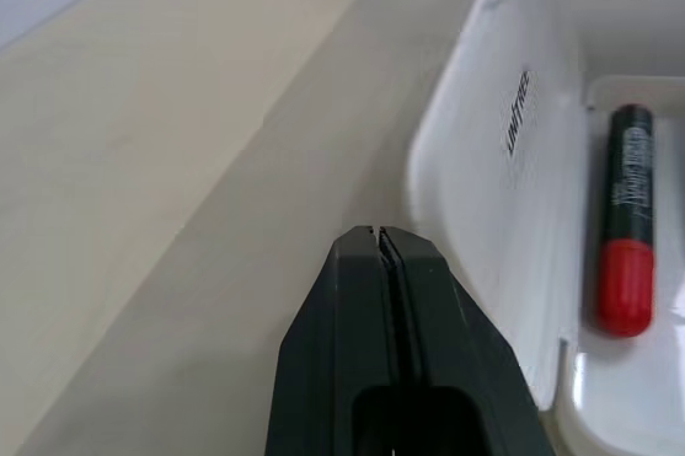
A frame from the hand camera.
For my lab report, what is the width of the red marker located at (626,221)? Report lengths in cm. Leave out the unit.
1.7

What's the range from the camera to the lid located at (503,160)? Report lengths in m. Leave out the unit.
0.149

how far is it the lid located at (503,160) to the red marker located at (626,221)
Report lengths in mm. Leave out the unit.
58

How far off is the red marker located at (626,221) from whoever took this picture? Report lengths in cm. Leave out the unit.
17.0

